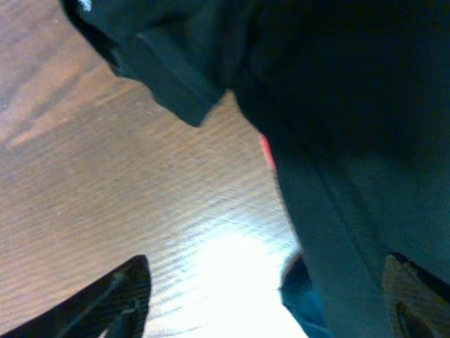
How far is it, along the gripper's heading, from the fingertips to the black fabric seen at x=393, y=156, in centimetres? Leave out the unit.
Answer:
7.2
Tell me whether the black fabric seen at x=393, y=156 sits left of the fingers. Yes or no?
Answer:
No.
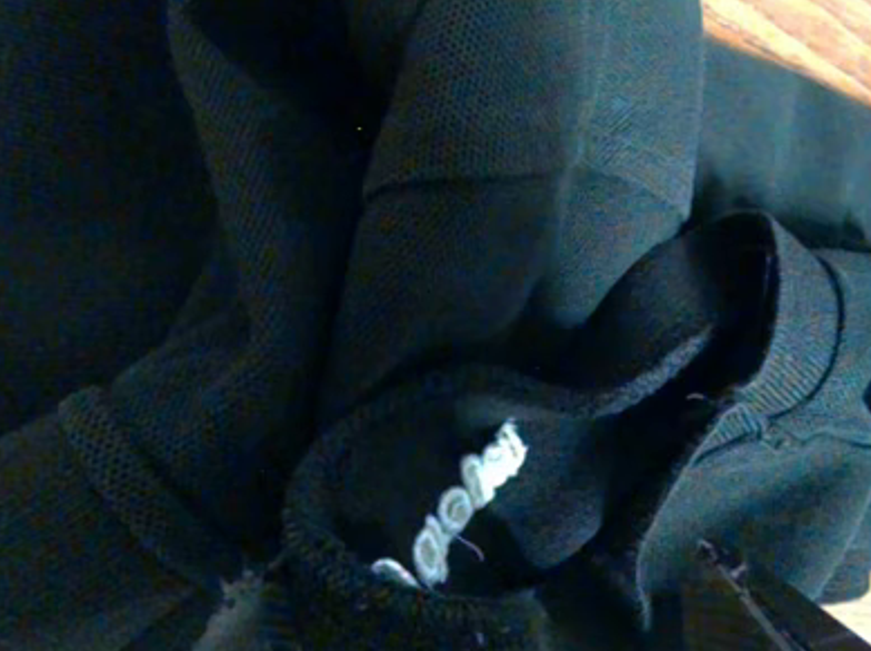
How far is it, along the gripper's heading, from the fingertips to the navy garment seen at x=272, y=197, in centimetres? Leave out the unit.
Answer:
4.5
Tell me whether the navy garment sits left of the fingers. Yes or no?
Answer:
Yes.
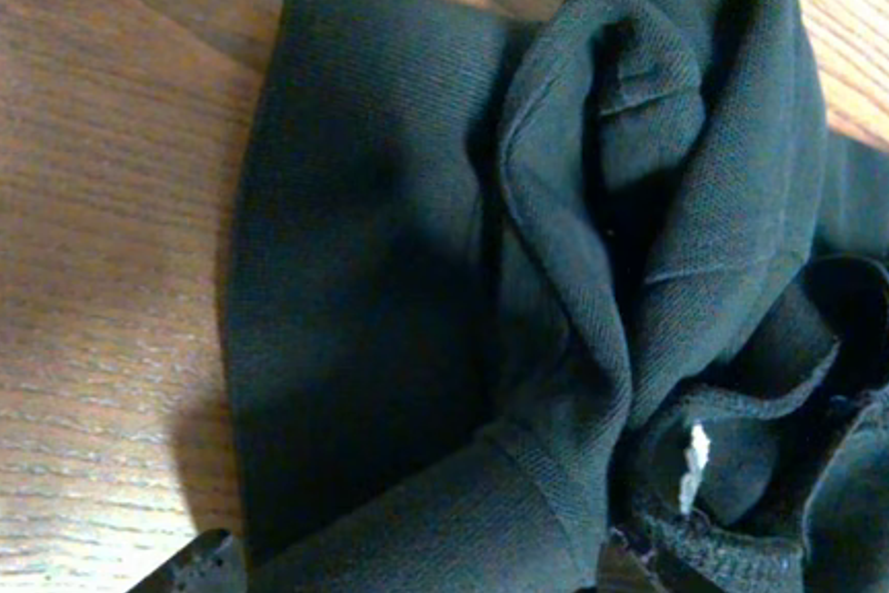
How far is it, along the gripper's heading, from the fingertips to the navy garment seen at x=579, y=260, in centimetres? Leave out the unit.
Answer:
5.8
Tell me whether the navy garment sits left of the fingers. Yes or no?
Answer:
No.
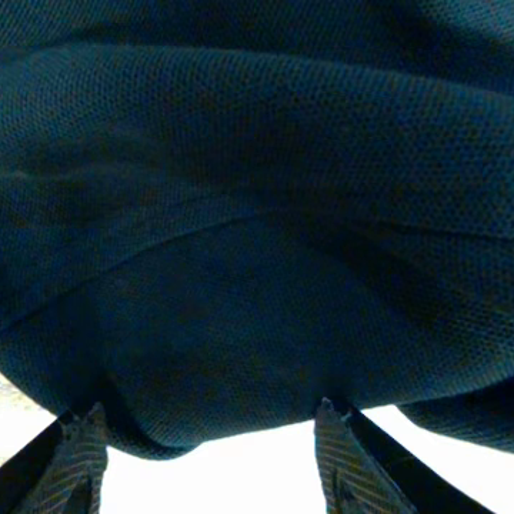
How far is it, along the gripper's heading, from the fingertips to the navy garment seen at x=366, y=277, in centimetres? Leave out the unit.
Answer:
1.2
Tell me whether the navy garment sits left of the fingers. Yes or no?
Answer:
No.
